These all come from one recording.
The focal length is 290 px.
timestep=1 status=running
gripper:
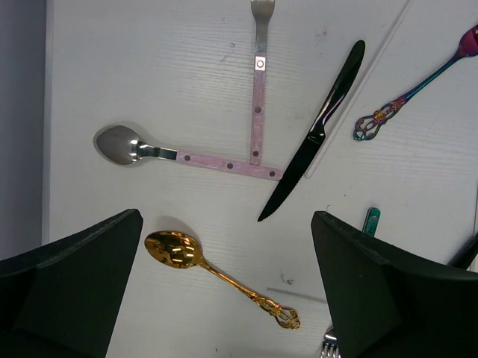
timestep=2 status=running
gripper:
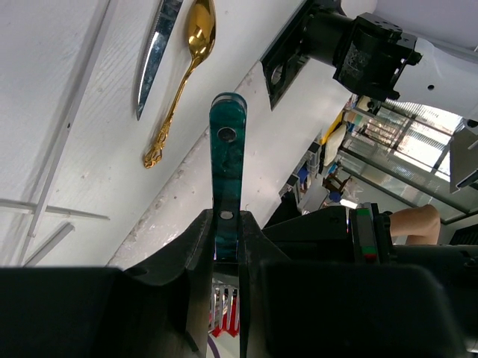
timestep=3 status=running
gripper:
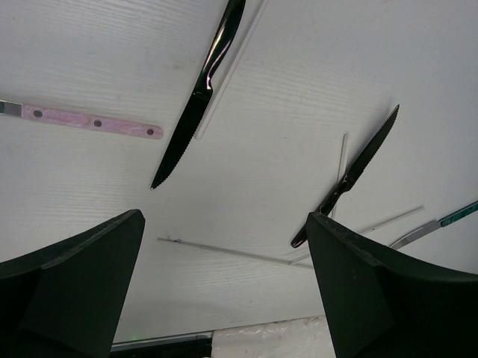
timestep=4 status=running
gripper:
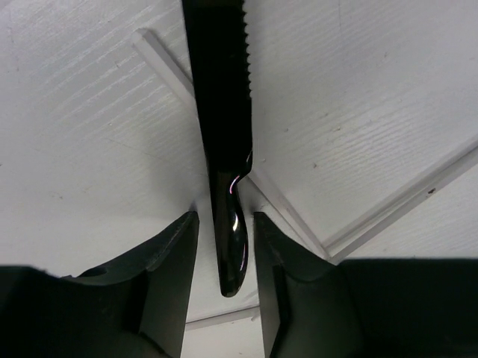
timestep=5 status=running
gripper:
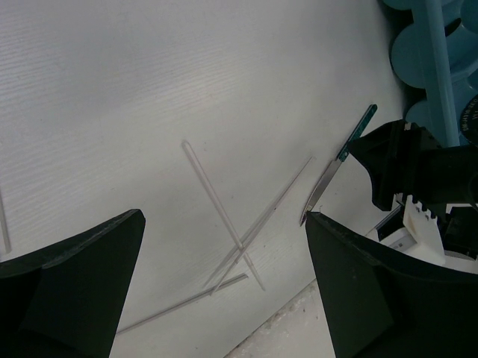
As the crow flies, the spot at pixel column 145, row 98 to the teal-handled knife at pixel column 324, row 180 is 276 mm.
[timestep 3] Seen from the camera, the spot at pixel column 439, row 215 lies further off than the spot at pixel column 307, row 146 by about 114 mm.
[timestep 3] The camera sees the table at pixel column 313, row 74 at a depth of 316 mm.
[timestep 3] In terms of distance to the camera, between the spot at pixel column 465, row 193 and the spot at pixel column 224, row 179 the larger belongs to the spot at pixel column 465, row 193.
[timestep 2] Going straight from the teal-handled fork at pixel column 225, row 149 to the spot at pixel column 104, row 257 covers 259 mm.
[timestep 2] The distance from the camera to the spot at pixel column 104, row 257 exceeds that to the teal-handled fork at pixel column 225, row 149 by 201 mm.
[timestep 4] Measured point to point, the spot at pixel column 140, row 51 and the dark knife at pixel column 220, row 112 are 34 mm apart.
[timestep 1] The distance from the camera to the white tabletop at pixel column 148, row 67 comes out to 310 mm.
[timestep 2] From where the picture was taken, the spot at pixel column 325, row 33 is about 376 mm away.
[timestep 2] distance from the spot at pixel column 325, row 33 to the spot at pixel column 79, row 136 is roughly 326 mm
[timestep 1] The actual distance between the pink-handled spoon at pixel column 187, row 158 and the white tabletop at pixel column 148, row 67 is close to 105 mm.
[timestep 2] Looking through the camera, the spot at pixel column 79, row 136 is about 208 mm away.
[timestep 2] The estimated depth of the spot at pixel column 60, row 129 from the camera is 193 mm.
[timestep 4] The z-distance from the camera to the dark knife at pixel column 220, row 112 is 111 mm.
